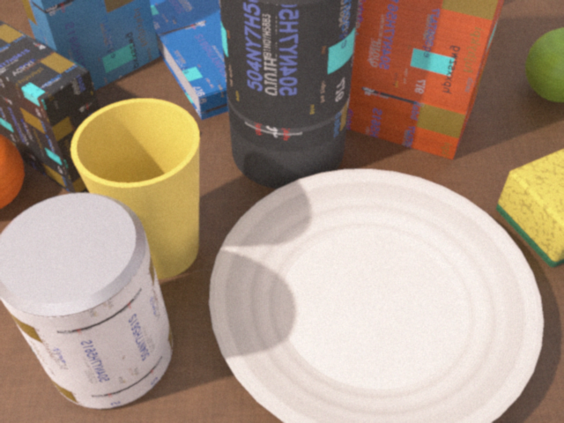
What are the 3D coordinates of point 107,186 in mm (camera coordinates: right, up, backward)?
(-93, 13, -347)

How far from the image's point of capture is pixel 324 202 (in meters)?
0.455

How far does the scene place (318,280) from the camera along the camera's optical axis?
425 mm

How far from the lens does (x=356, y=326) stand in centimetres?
40.3

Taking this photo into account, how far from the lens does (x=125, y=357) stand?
13.26 inches

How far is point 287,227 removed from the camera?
1.454ft

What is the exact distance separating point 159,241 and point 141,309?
7.5 centimetres

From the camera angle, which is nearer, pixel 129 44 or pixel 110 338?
pixel 110 338

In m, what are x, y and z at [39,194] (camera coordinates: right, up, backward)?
(-0.179, 0.013, -0.479)

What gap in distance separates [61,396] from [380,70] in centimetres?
30.3

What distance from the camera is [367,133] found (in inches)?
20.37

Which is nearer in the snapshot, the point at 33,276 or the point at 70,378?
the point at 33,276

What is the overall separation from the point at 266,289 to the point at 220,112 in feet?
0.595

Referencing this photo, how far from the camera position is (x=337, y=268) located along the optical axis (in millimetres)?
431

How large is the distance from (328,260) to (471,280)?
0.094m

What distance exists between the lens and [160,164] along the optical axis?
422mm

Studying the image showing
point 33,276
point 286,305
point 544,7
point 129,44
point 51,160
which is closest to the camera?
point 33,276
